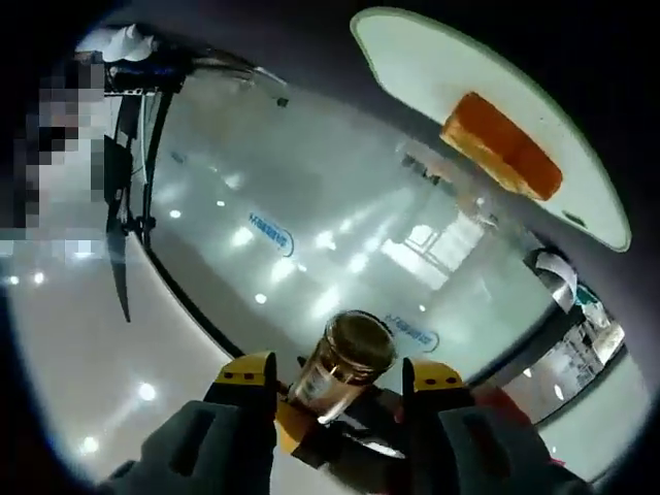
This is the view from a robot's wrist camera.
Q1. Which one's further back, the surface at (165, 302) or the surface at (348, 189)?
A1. The farther one is the surface at (165, 302).

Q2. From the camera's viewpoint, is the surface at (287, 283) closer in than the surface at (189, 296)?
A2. yes

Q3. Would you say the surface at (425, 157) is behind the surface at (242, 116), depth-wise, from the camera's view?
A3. no

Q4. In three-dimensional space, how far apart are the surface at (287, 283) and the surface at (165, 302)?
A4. Best guess: 1.257 meters.

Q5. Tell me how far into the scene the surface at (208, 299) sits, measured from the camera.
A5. Close to 1.201 meters.

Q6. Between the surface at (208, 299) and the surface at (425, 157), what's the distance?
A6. I'd say 1.404 meters.

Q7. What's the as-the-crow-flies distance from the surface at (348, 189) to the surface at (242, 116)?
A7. About 0.577 meters, straight-line.

